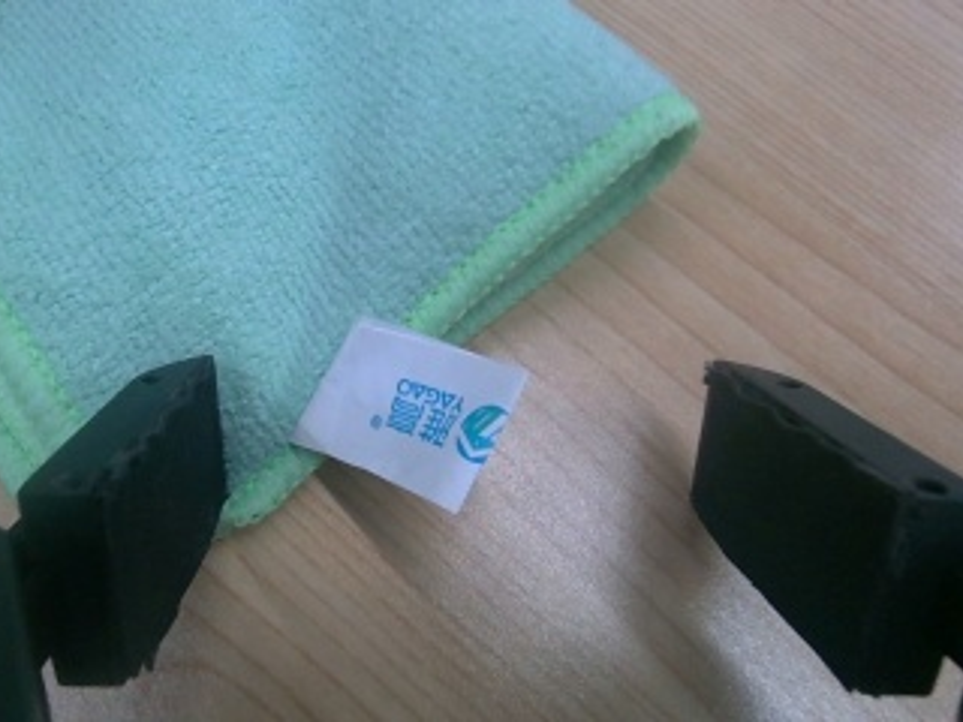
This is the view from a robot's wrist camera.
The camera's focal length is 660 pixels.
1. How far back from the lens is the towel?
10.7 cm
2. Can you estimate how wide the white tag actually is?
2.5 cm
